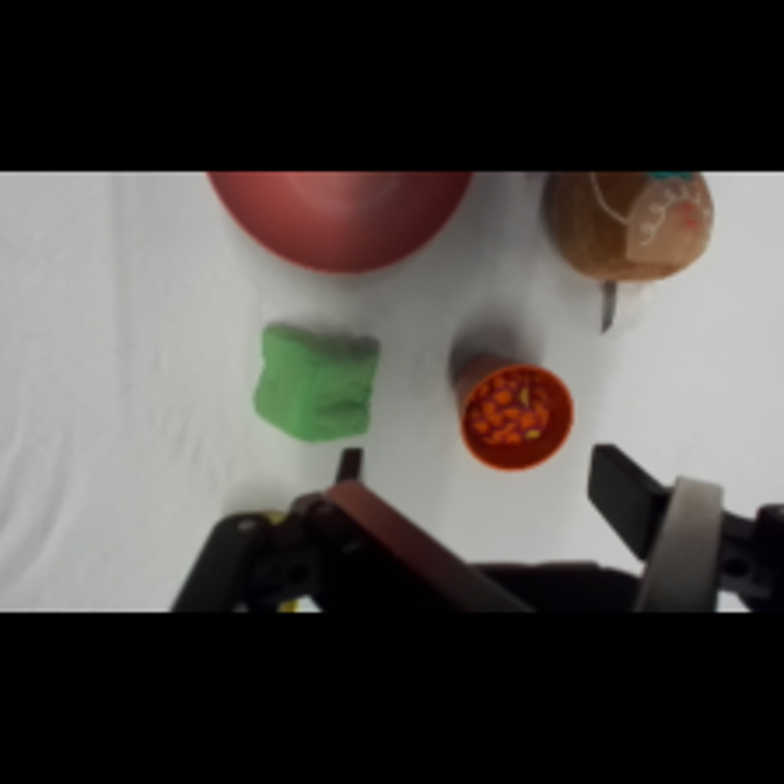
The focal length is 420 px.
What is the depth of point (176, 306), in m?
0.342
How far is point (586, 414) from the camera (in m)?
0.392
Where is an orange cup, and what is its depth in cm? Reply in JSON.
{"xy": [516, 414], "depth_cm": 31.0}
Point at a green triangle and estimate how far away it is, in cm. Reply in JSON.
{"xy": [320, 379], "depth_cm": 32.2}
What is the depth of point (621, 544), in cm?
43.7
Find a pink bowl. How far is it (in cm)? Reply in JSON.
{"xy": [341, 215], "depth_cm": 31.7}
